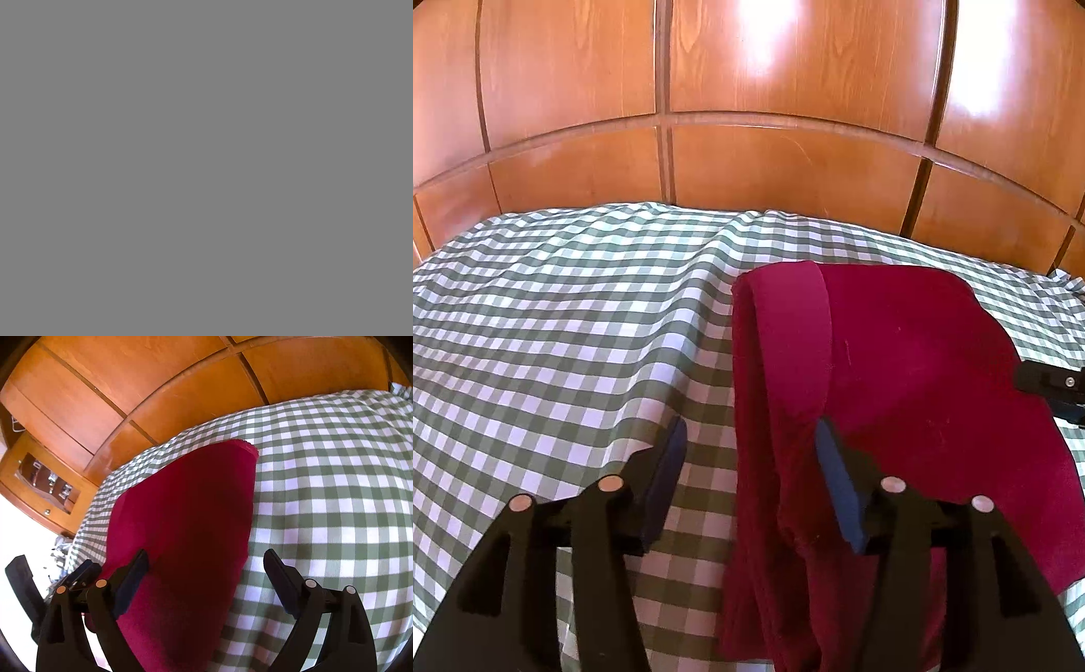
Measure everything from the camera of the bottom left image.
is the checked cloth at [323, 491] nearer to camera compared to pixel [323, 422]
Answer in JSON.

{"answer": true}

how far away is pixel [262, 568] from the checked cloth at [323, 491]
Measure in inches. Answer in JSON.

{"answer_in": 4.0}

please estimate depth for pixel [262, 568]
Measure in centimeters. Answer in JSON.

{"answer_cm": 13.7}

